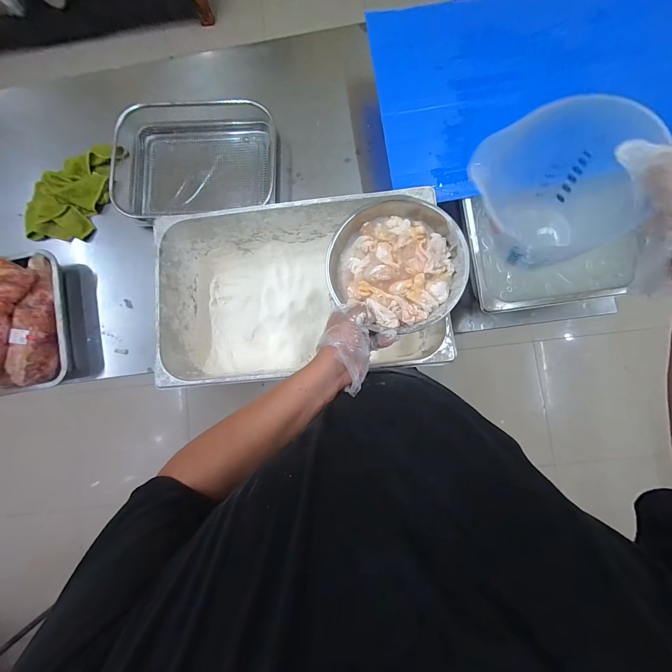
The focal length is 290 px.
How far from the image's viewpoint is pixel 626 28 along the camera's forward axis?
1.850 feet

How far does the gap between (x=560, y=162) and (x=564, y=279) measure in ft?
0.893

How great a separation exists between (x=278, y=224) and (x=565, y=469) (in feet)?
5.484

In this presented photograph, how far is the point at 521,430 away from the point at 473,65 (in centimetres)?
153.2

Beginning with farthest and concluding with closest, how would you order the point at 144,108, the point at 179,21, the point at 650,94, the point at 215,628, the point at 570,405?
1. the point at 179,21
2. the point at 570,405
3. the point at 144,108
4. the point at 650,94
5. the point at 215,628

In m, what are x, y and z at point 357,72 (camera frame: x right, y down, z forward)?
(0.051, -0.619, 0.674)

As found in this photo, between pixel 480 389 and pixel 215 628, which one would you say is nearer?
pixel 215 628

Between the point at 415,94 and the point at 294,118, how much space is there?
11.53 inches

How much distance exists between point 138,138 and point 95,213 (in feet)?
0.685

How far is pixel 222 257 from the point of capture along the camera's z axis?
26.48 inches

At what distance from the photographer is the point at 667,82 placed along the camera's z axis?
53.2 cm

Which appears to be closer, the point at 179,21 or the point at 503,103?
the point at 503,103

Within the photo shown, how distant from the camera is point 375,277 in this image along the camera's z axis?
0.411 metres

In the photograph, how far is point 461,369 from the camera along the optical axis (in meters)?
1.581

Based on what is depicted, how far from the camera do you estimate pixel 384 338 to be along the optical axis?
0.374m

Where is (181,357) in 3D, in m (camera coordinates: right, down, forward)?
(-0.305, 0.043, 0.567)

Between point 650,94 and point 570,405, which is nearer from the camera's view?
point 650,94

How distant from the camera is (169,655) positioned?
0.145 meters

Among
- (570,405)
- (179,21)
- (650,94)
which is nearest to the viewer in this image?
(650,94)

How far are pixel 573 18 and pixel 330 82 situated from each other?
510mm

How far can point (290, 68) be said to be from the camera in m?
0.697

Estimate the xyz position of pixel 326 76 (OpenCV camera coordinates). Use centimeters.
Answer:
(-2.3, -62.2, 69.0)

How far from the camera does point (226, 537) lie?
7.53 inches
